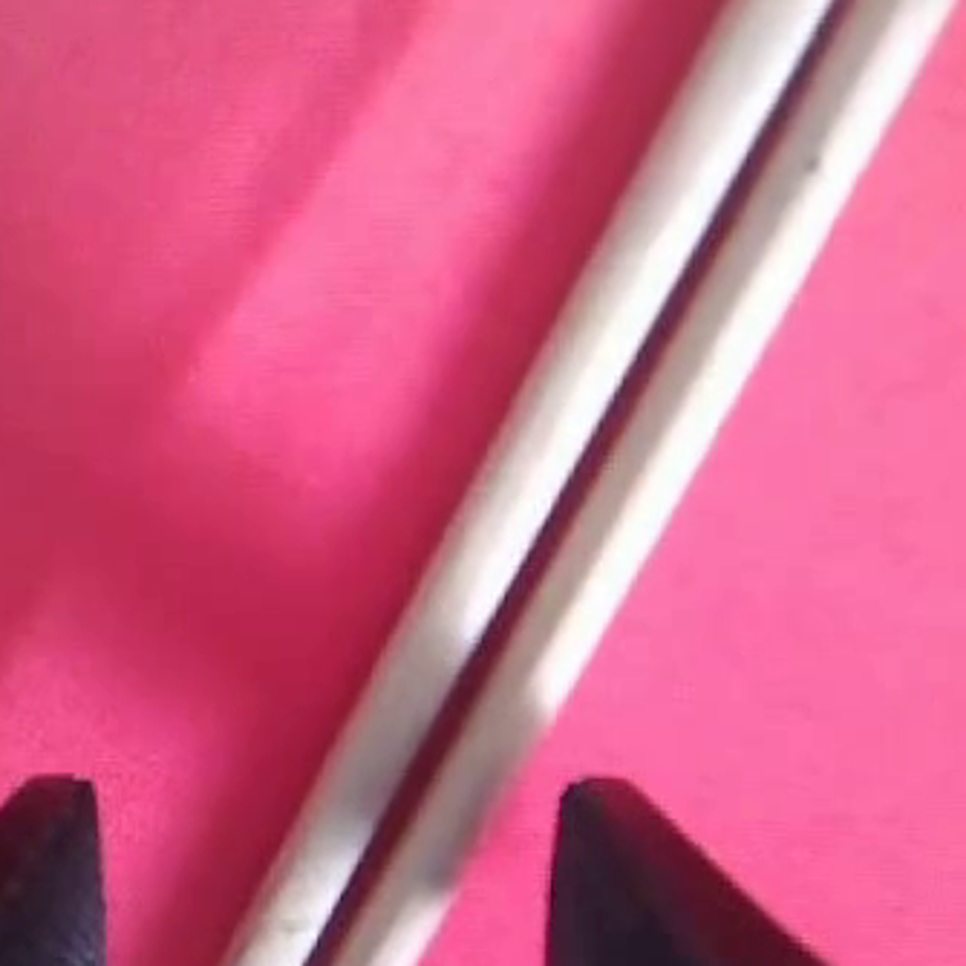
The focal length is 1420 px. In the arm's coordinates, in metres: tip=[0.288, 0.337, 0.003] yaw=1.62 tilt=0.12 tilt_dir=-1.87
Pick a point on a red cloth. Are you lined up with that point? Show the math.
Red cloth: pixel (47, 255)
Spot straight below the gripper: (326, 793)
Offset right in the picture ≈ -0.026 m
Offset up in the picture ≈ 0.047 m
Picture right, in the arm's axes = (cos(yaw), sin(yaw)) = (cos(1.62), sin(1.62)) = (-0.049, 0.999)
Picture up, in the arm's axes = (-sin(yaw), cos(yaw)) = (-0.999, -0.049)
Move = offset right × picture right + offset up × picture up = -0.026 × (-0.049, 0.999) + 0.047 × (-0.999, -0.049) = (-0.046, -0.028) m
New position = tip + move = (0.288, 0.337) + (-0.046, -0.028) = (0.242, 0.309) m
Distance to move = √((-0.046)² + (-0.028)²) = 0.054 m
Lined up (within 0.02 m)? 0.054 ≥ 0.02, so no
